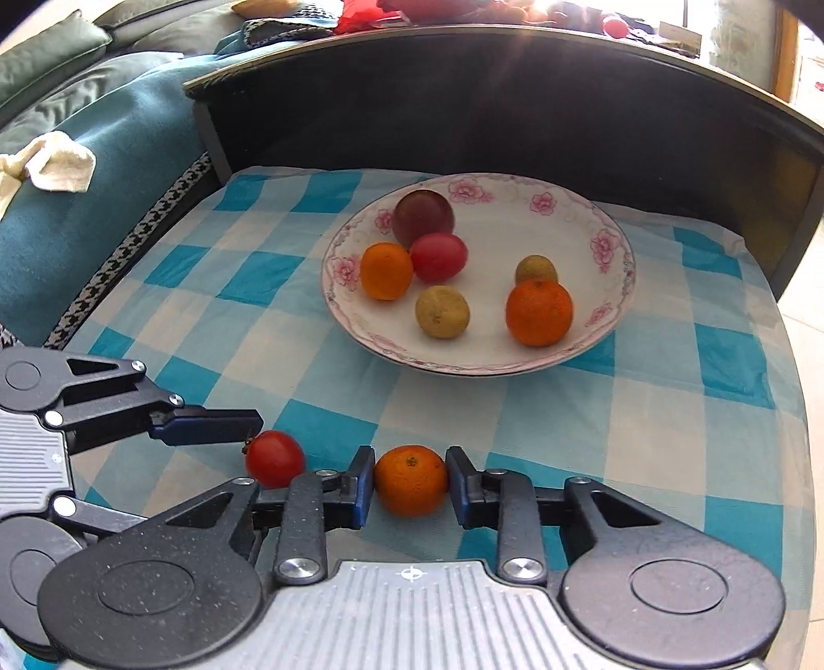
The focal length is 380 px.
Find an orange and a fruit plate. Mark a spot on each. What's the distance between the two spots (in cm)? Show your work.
Orange: pixel (410, 480), depth ~ 12.6 cm
Fruit plate: pixel (613, 310), depth ~ 16.9 cm
Gap in the image plane ~ 11.9 cm
Depth gap = 16.9 - 12.6 = 4.3 cm
Total distance = sqrt(gap in the image plane**2 + depth gap**2) = sqrt(11.9**2 + 4.3**2) = 12.7 cm
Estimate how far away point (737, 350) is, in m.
0.174
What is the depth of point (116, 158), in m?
0.258
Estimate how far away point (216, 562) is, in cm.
5.2
